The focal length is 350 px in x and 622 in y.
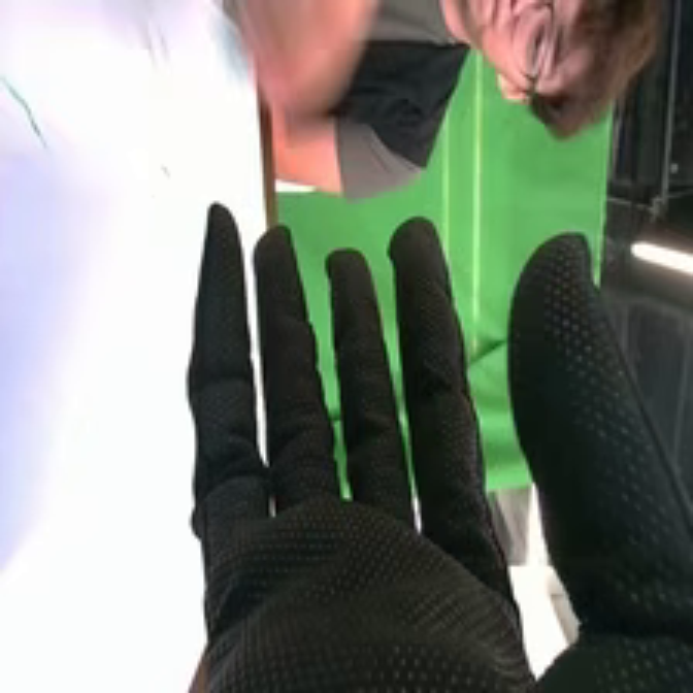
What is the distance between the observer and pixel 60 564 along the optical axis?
168mm

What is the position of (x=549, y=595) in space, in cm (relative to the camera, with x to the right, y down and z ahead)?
(179.0, 127.1, 311.5)

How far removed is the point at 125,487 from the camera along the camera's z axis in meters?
0.203

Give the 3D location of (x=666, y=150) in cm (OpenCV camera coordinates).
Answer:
(202.7, -69.9, 221.9)

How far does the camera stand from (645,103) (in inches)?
92.29

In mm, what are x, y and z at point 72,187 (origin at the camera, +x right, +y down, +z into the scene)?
(-142, -45, 177)

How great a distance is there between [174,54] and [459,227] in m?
1.277

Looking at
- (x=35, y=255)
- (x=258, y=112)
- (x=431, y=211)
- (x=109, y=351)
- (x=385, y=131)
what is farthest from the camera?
(x=431, y=211)

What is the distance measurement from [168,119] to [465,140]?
1290 millimetres

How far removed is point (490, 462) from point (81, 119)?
153.7 cm

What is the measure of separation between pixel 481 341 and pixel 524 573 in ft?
8.371

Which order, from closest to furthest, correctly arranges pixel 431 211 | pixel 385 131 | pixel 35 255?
pixel 35 255 → pixel 385 131 → pixel 431 211

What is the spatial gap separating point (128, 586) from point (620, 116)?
3.305 metres

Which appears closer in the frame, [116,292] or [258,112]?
[116,292]

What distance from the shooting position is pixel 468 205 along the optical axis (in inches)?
54.32

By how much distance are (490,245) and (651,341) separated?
1.603 metres

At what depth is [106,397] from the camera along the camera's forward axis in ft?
0.631

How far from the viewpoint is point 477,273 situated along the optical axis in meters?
1.410

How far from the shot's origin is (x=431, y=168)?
1.375 meters

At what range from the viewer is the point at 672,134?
219.9 centimetres

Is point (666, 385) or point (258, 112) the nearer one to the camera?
point (258, 112)

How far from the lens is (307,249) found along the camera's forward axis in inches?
57.47

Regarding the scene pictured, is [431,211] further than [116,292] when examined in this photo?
Yes
